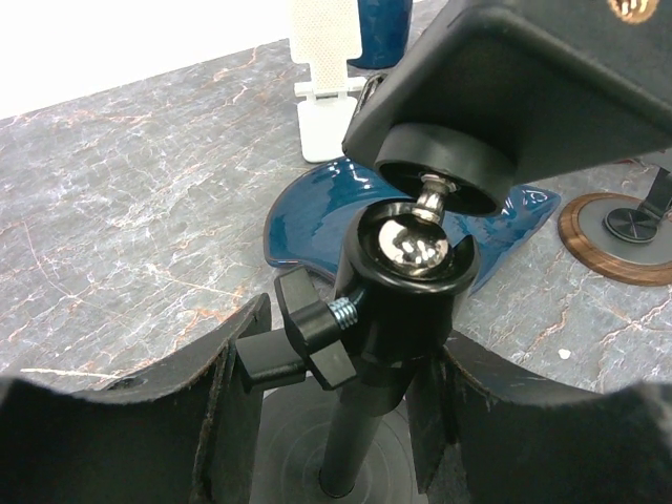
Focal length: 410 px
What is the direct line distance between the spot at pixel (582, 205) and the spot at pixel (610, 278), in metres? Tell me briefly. roughly 0.068 metres
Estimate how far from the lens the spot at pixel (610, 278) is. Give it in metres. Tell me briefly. Maybe 0.290 metres.
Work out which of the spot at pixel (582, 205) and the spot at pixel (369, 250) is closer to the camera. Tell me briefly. The spot at pixel (369, 250), I think.
